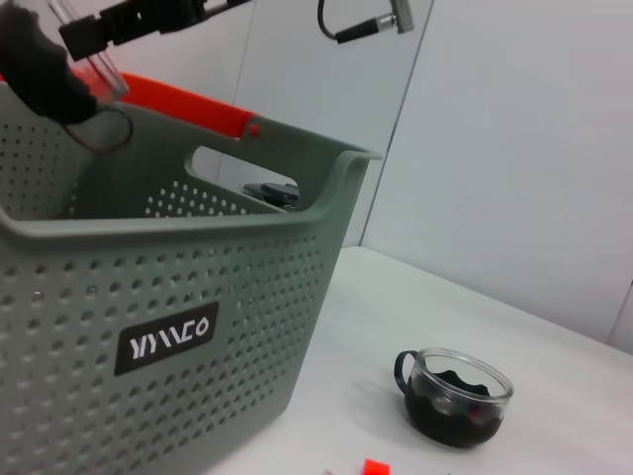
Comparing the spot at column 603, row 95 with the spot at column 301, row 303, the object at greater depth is the spot at column 603, row 95.
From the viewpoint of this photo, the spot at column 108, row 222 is 21.5 cm away.
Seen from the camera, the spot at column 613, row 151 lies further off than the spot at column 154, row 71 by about 28.1 cm.
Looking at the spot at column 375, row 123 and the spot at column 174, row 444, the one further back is the spot at column 375, row 123.
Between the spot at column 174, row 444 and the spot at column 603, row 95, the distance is 74.9 cm.
